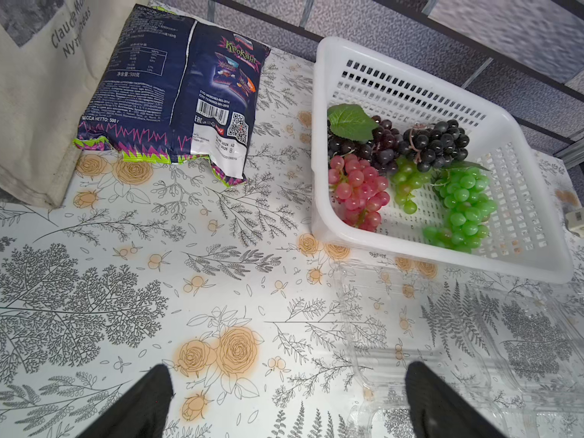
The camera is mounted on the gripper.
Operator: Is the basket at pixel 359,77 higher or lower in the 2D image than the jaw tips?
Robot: Higher.
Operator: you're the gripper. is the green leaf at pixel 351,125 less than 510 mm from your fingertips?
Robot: Yes.
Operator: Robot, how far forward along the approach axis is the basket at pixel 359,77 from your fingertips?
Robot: Around 353 mm.
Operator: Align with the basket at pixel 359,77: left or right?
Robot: Right.
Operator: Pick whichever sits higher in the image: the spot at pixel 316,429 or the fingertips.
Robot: The fingertips.
